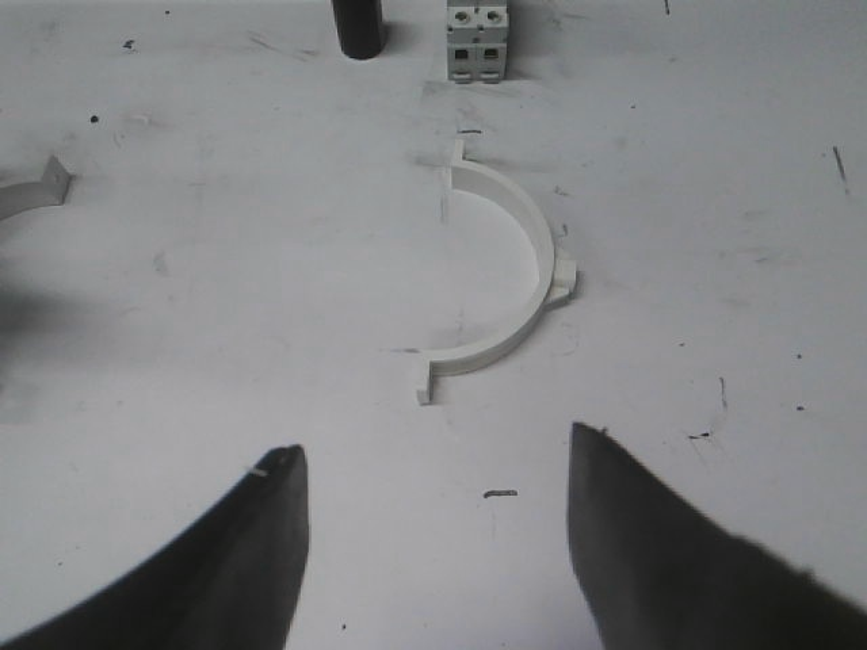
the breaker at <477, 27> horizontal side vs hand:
right
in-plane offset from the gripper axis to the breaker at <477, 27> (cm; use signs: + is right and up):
2, 9
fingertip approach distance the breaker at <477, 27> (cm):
32
